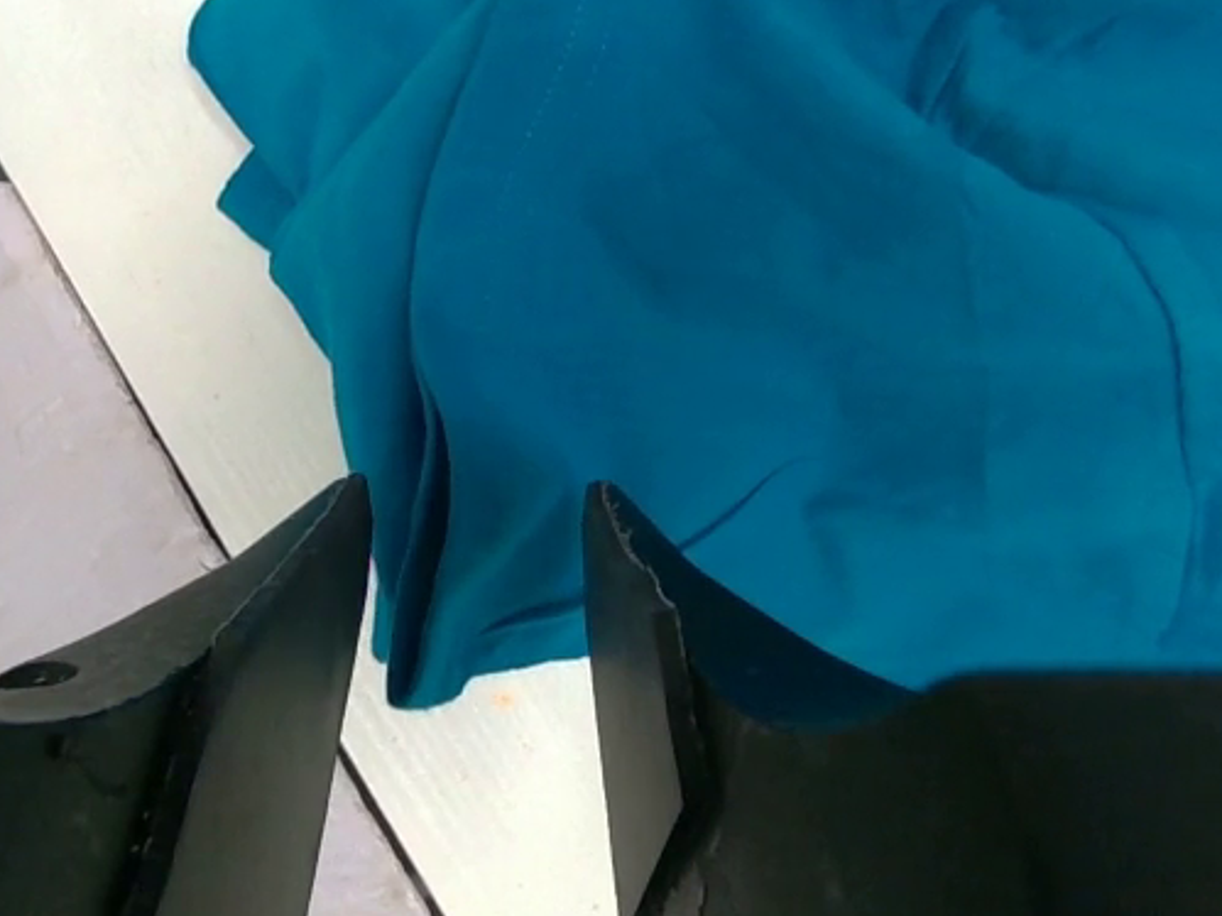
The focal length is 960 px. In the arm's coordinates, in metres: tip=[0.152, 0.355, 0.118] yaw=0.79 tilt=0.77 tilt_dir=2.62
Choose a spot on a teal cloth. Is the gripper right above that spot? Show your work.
Teal cloth: at (799, 167)
Going straight down, the gripper lands at: (502, 478)
Offset right in the image ≈ 0.048 m
Offset up in the image ≈ 0.054 m
Image right, in the arm's axes = (cos(yaw), sin(yaw)) = (cos(0.79), sin(0.79)) = (0.704, 0.710)
Image up, in the arm's axes = (-sin(yaw), cos(yaw)) = (-0.710, 0.704)
Move = offset right × image right + offset up × image up = 0.048 × (0.704, 0.710) + 0.054 × (-0.710, 0.704) = (-0.005, 0.072) m
Goal = tip + move = (0.152, 0.355) + (-0.005, 0.072) = (0.147, 0.427) m
Length of the move = √((-0.005)² + 0.072²) = 0.072 m
Lined up (within 0.02 m)? 0.072 ≥ 0.02, so no
